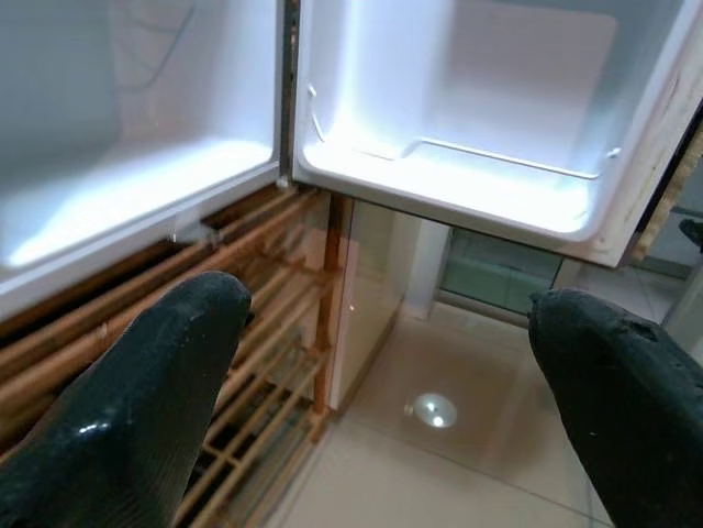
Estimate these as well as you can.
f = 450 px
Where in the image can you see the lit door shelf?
[461, 182]
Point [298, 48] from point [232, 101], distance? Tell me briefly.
Estimated: 12.4 centimetres.
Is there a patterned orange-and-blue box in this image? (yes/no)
no
